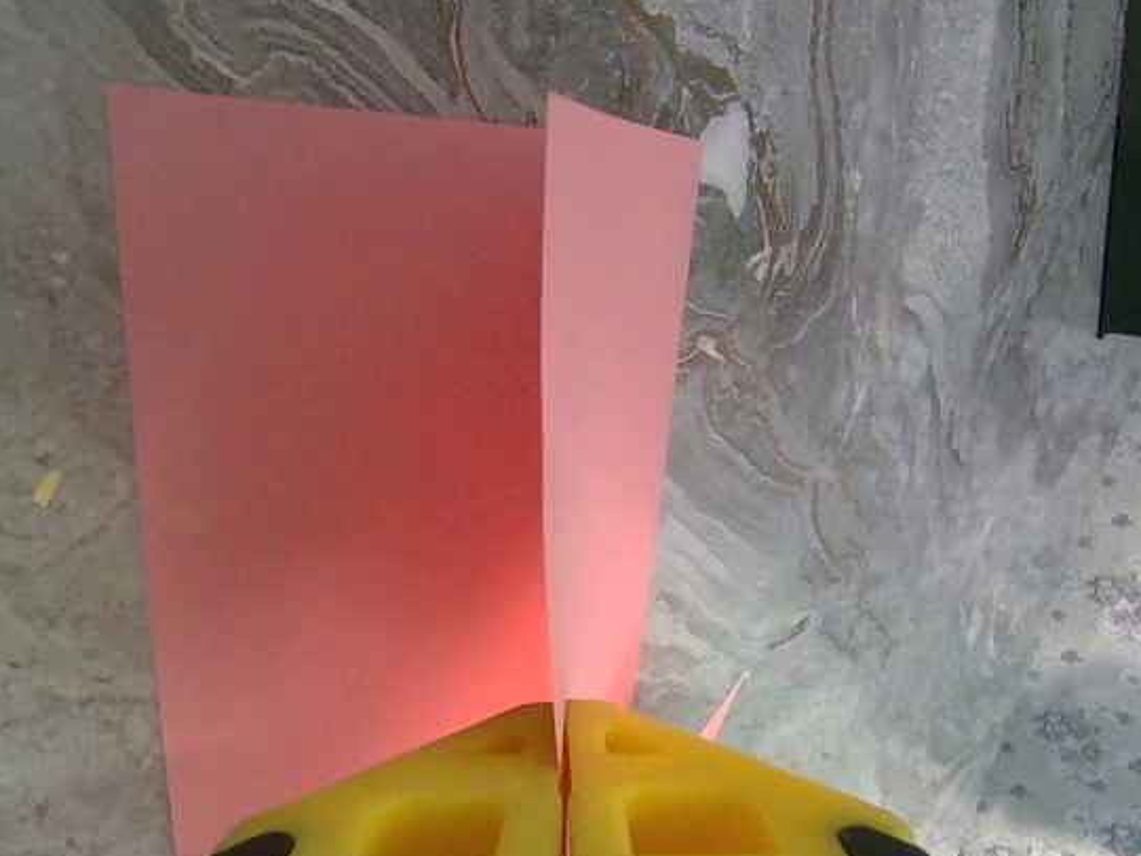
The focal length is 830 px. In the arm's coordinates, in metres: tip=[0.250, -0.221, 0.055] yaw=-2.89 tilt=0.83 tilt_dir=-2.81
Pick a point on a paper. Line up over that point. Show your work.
Paper: pixel (349, 412)
Where the gripper would land: (329, 590)
Offset right in the image ≈ 0.006 m
Offset up in the image ≈ 0.026 m
Image right, in the arm's axes = (cos(yaw), sin(yaw)) = (cos(-2.89), sin(-2.89)) = (-0.969, -0.249)
Image up, in the arm's axes = (-sin(yaw), cos(yaw)) = (0.249, -0.969)
Move = offset right × image right + offset up × image up = 0.006 × (-0.969, -0.249) + 0.026 × (0.249, -0.969) = (0.001, -0.027) m
Goal = tip + move = (0.250, -0.221) + (0.001, -0.027) = (0.251, -0.248) m
Distance to move = √(0.001² + (-0.027)²) = 0.027 m
Lined up to begin with (within 0.02 m)? 0.027 ≥ 0.02, so no
